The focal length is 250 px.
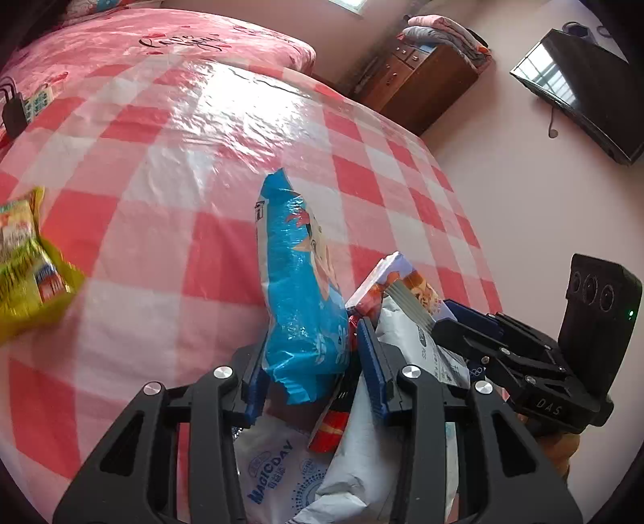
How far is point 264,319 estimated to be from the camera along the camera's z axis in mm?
130

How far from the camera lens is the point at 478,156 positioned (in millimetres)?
839

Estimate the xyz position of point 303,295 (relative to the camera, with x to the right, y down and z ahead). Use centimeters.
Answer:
(-0.7, 1.4, 10.7)

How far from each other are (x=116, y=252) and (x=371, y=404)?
14.6 cm

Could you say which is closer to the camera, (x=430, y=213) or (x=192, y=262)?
(x=192, y=262)

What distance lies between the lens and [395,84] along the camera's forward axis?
1148 mm

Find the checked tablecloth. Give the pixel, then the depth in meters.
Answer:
(169, 169), 0.141 meters

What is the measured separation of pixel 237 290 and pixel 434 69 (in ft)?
4.90

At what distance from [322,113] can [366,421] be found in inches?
13.08

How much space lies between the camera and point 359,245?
0.638ft

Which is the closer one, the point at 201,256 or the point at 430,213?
the point at 201,256

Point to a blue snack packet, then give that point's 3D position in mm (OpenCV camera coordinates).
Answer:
(300,282), at (-8, 8, 107)

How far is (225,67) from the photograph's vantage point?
0.25 meters

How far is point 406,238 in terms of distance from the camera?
0.764 feet

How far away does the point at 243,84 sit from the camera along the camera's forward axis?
24.2cm

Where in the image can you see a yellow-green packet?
(28,266)

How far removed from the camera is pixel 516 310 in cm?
55.6

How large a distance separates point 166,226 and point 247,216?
0.05 meters

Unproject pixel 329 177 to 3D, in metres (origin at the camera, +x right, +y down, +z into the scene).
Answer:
(0.011, -0.080, 0.220)

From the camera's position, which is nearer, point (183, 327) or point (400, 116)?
point (183, 327)
